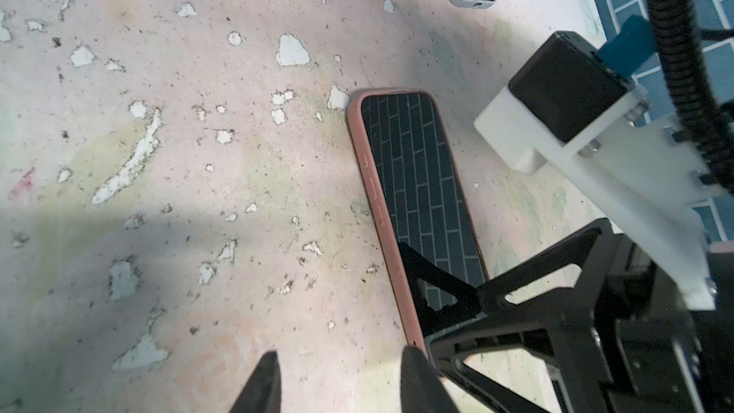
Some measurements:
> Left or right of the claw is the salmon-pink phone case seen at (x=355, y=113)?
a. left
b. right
b
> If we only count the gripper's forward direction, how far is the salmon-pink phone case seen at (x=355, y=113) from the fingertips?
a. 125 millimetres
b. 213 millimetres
a
